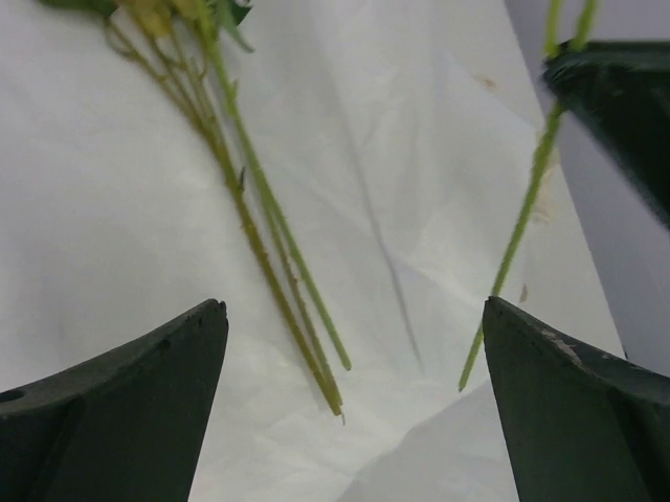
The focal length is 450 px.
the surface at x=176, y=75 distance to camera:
0.303 metres
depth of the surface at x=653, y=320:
0.628 metres
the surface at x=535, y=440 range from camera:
0.101 metres
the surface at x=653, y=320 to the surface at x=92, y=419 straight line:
0.750 metres
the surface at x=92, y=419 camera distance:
0.076 metres
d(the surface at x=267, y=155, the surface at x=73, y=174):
0.126 metres
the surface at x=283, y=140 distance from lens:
0.345 metres
